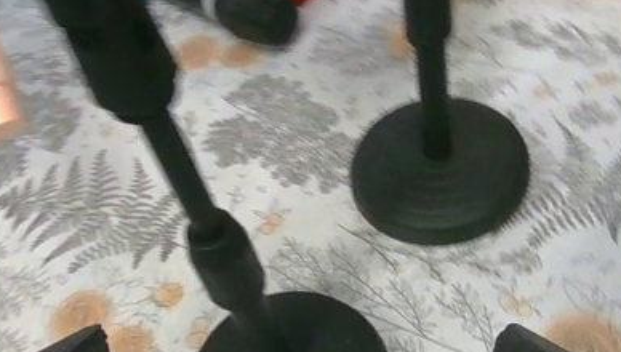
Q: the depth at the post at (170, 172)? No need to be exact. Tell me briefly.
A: 218 millimetres, roughly.
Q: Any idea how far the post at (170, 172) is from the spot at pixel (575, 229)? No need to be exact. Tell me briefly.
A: roughly 265 millimetres
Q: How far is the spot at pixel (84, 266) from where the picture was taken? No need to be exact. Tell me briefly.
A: 442 millimetres from the camera.
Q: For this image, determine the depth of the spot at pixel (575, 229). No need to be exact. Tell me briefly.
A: Roughly 394 millimetres.
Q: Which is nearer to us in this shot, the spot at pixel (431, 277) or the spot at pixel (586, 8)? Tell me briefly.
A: It looks like the spot at pixel (431, 277) is nearer.
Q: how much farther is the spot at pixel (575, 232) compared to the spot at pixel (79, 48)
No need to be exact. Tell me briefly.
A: Estimated 222 millimetres.
